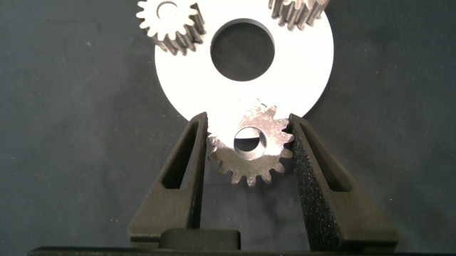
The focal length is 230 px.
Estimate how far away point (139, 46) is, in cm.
19.5
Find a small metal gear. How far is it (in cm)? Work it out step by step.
Pixel: (251, 163)
Edges: (210, 158), (289, 134)
Apparent span = √((289 - 210)² + (158 - 134)²) = 83 px
Actual span ≈ 4.0 cm
Distance = focal length × actual span / apparent span = 230 × 4.0 / 83 = 11.1 cm
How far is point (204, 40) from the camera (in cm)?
18.9
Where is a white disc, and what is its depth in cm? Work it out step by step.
Pixel: (288, 87)
Edges: (155, 60), (332, 60)
Apparent span = 332 - 155 = 177 px
Actual span ≈ 14.1 cm
Distance = focal length × actual span / apparent span = 230 × 14.1 / 177 = 18.3 cm
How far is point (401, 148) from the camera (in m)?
0.181
